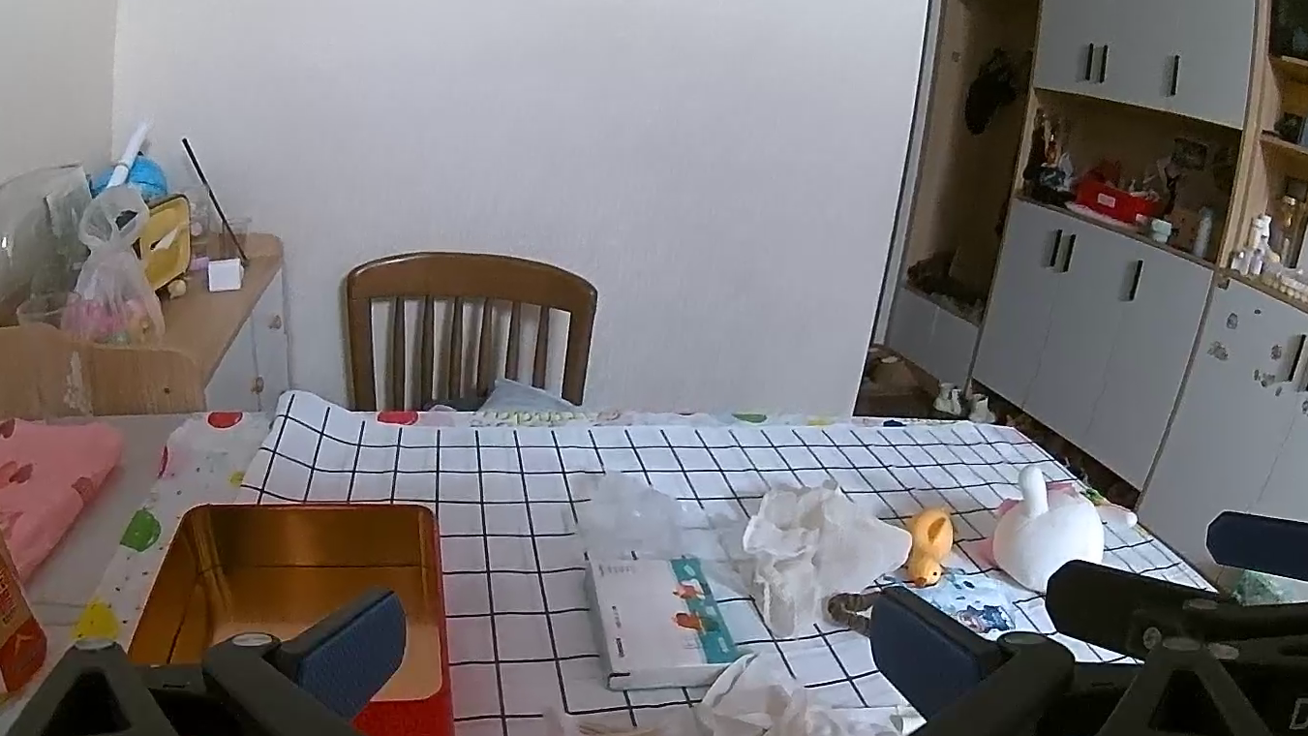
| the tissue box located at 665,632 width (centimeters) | 8.6 |
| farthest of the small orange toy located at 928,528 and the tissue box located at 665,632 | small orange toy |
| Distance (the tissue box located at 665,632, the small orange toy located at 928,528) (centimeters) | 28.7 |
